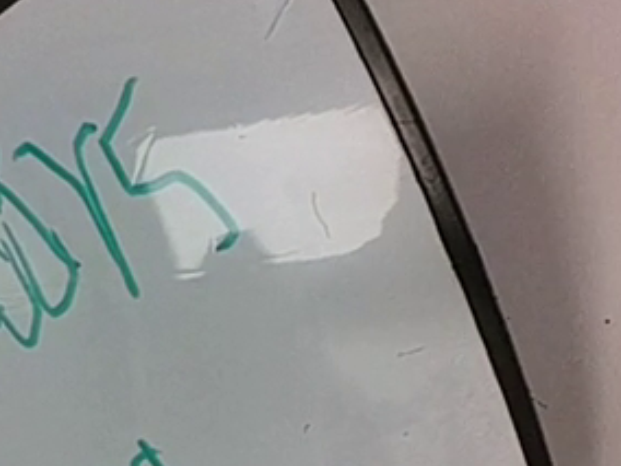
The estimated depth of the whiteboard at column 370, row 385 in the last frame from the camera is 18 cm.
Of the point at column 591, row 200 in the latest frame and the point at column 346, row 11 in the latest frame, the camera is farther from the point at column 591, row 200 in the latest frame.
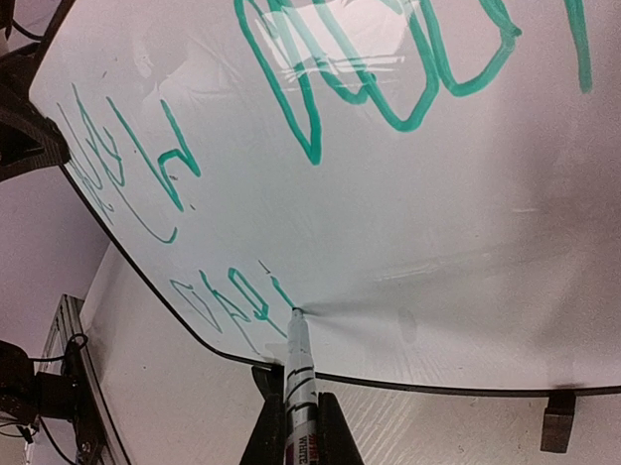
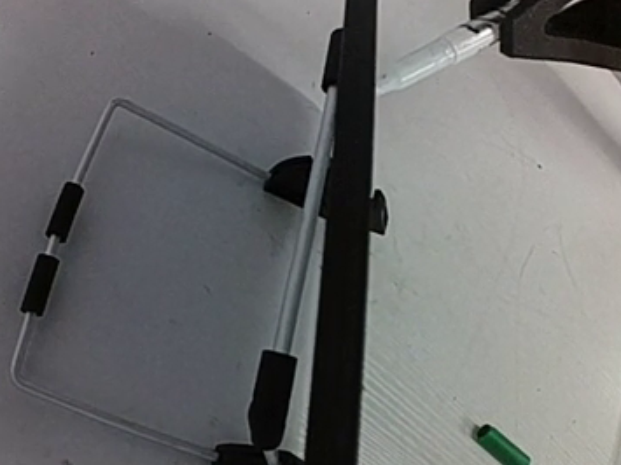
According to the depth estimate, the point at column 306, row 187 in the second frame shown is 10 cm from the camera.
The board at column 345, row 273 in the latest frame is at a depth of 7 cm.
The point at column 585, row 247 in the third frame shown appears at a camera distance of 49 cm.
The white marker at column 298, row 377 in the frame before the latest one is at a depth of 10 cm.
